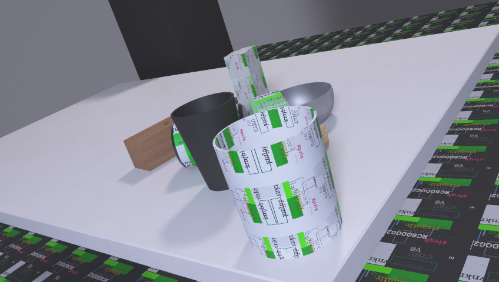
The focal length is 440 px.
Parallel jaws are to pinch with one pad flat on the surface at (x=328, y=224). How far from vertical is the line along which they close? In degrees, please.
88°

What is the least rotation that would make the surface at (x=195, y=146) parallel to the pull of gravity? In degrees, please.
7°

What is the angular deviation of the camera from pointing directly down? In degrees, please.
70°

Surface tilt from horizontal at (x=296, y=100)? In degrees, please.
72°

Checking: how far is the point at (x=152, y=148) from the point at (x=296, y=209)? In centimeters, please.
39 cm

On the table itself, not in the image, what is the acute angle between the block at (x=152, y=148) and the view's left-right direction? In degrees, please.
44°

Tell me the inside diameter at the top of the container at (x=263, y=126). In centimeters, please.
9 cm

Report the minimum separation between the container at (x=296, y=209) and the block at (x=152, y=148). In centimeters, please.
30 cm

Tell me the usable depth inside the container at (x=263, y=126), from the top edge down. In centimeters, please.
11 cm

